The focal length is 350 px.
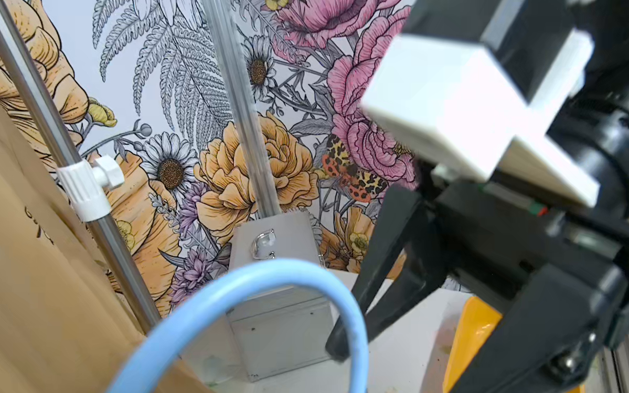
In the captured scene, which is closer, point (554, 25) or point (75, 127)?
point (554, 25)

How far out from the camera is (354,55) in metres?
0.65

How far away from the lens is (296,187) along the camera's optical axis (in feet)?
2.82

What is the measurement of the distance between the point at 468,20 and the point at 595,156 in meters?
0.10

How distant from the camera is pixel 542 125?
0.309ft

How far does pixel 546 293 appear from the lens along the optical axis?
106 mm

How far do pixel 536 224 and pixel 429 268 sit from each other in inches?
2.49

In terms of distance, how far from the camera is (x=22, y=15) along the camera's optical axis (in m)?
0.51

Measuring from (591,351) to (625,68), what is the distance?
0.406 ft

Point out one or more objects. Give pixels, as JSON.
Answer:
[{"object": "light blue hanger", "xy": [171, 333]}]

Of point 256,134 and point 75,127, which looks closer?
point 75,127

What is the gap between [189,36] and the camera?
718mm

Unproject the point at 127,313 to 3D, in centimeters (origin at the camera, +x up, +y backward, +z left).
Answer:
(-12.3, -40.6, 20.4)

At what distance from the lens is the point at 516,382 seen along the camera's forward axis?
0.11 metres

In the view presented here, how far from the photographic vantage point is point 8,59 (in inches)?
12.09

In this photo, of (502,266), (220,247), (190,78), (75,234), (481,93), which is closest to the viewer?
(481,93)

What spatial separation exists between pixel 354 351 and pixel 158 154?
2.183ft

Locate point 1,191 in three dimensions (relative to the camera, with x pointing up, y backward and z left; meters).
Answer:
(0.002, -0.306, 0.244)
